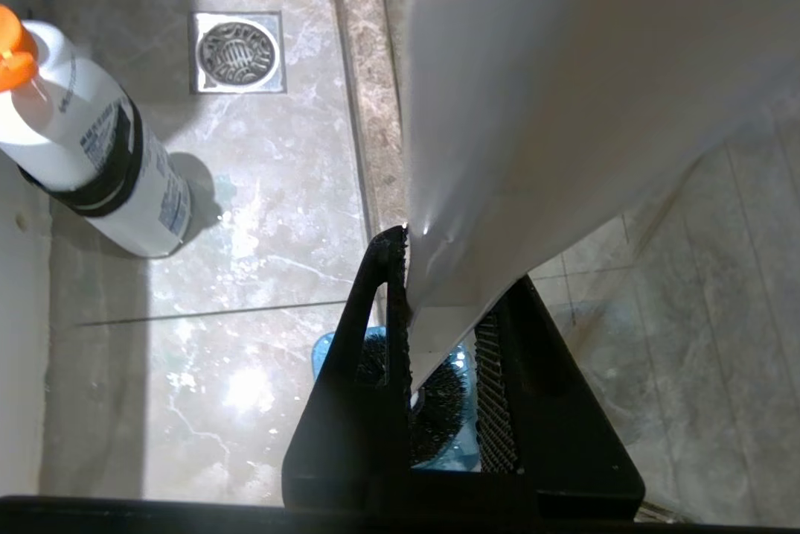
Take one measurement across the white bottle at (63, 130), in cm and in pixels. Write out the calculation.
Physical size ~ 7.7 cm
Opposite edges: (23, 170), (115, 81)
Size in the image = sqrt((115 - 23)**2 + (170 - 81)**2) = 128 px
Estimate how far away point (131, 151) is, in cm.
32.9
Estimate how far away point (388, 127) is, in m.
0.48
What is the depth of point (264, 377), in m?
0.46
